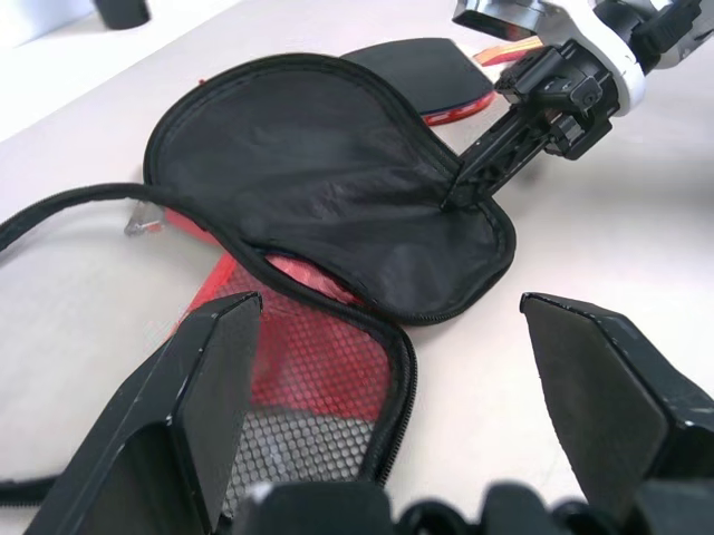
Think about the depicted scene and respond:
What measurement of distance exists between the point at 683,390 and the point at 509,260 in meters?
0.19

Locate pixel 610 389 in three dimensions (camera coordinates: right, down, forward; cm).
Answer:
(4.0, 1.9, 6.9)

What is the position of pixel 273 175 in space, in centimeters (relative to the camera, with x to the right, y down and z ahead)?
(-5.2, -5.8, 27.9)

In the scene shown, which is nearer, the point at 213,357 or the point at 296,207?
the point at 213,357

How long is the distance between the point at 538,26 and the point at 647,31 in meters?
0.05

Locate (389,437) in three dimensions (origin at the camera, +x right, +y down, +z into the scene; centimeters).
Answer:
(1.4, 7.2, 18.7)

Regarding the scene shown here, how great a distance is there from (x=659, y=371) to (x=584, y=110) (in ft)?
0.65

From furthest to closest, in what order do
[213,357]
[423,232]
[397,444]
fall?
1. [423,232]
2. [397,444]
3. [213,357]

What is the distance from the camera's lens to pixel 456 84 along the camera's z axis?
0.36 metres

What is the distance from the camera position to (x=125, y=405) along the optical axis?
0.06 metres

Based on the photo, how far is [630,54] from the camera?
219mm

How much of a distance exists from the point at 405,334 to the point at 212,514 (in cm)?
15.7

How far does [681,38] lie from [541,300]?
0.721ft

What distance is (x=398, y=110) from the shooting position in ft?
1.02

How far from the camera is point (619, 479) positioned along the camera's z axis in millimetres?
68

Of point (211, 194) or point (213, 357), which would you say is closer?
point (213, 357)

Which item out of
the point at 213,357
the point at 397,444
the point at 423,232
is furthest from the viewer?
the point at 423,232

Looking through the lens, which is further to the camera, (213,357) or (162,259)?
(162,259)

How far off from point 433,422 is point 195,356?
0.16 metres

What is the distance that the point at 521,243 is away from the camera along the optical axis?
0.28 metres

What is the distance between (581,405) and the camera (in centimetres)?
7.7

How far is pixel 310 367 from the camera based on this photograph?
207mm

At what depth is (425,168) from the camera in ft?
0.94
